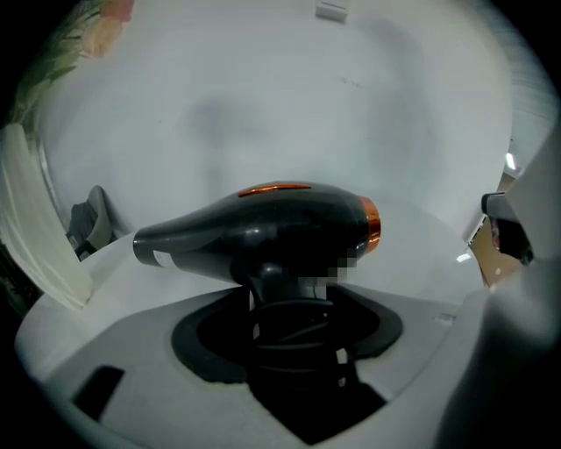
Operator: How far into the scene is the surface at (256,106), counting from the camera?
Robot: 28.0 cm
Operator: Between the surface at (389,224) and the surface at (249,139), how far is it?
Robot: 61.5 cm
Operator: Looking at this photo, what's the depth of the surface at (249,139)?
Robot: 33.0 cm
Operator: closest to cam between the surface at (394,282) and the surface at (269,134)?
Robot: The surface at (269,134)
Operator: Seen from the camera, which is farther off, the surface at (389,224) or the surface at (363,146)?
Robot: The surface at (389,224)
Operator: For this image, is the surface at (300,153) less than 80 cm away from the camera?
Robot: Yes
